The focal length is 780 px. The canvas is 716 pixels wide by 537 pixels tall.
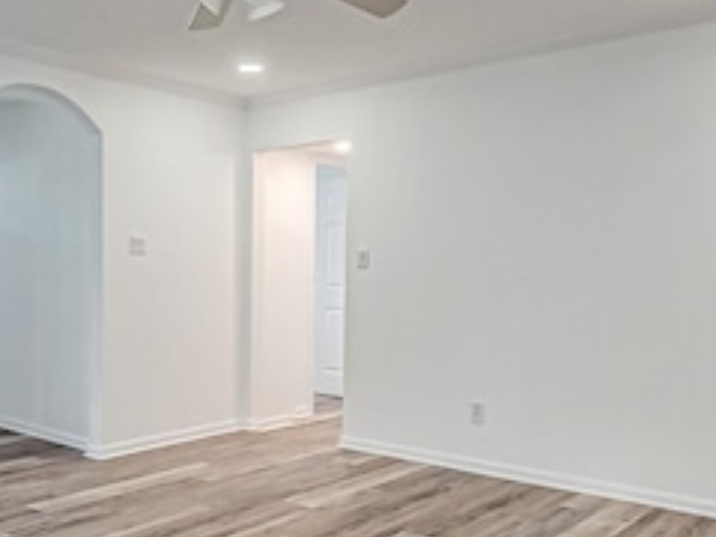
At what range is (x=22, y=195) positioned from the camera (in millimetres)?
5381

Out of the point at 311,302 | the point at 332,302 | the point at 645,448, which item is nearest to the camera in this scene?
the point at 645,448

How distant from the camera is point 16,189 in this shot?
542cm

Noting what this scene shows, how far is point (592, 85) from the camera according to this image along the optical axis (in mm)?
4540

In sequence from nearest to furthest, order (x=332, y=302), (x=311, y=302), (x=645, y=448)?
(x=645, y=448) < (x=311, y=302) < (x=332, y=302)

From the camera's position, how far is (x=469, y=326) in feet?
16.1

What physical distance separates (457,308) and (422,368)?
46cm

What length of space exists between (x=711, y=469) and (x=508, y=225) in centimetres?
161

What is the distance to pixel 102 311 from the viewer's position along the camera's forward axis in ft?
15.8

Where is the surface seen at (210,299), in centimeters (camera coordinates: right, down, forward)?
(-111, 23, 556)

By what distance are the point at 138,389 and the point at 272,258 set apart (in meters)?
1.50

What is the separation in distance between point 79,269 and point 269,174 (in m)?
1.65

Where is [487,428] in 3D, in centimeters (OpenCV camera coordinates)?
(72, 95, 486)

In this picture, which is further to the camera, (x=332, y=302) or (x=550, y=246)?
(x=332, y=302)

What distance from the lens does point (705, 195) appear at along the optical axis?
13.9 ft

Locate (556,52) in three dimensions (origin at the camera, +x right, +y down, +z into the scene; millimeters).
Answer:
(1061, -1219, 4643)

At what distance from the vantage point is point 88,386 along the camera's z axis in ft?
16.1

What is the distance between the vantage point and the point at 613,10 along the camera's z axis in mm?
4096

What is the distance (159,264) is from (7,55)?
1.68 meters

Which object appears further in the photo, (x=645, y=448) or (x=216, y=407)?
(x=216, y=407)

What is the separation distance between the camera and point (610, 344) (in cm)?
449

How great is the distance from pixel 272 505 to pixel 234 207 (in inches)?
97.0
